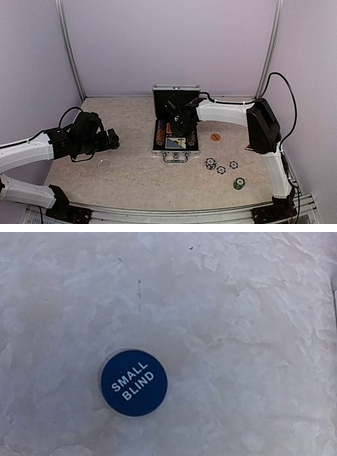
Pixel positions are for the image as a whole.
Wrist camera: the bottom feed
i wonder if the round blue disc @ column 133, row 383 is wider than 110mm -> no
